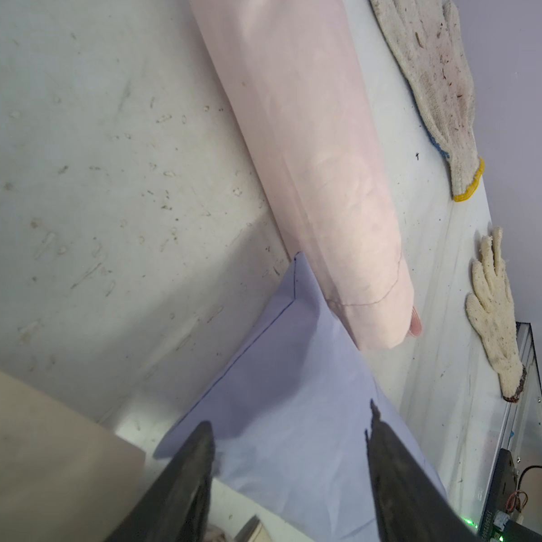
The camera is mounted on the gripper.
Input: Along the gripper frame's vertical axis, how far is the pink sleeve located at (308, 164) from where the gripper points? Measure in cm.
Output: 6.9 centimeters up
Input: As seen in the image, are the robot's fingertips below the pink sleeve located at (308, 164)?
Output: yes
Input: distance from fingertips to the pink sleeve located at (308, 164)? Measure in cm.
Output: 8.8 centimeters
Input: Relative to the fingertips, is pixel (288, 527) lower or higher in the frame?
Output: lower
